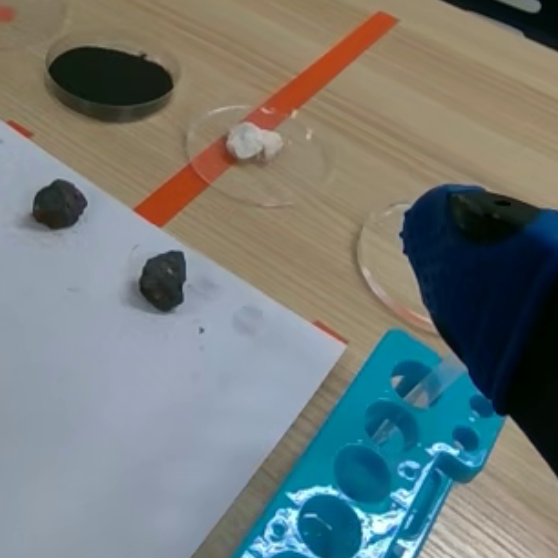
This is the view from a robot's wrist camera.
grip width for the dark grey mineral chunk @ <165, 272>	2.3 centimeters
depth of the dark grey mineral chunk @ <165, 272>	35.1 centimeters
